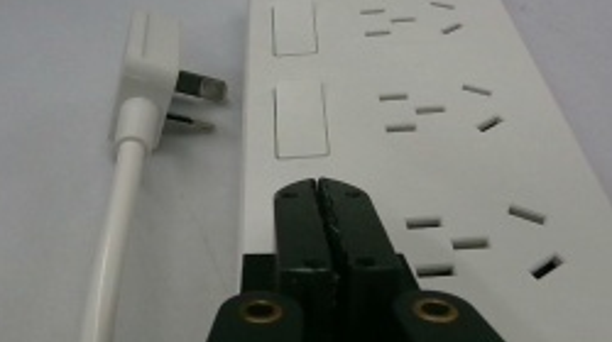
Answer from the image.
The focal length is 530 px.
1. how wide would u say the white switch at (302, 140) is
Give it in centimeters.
The width of the white switch at (302, 140) is 1.3 centimeters.
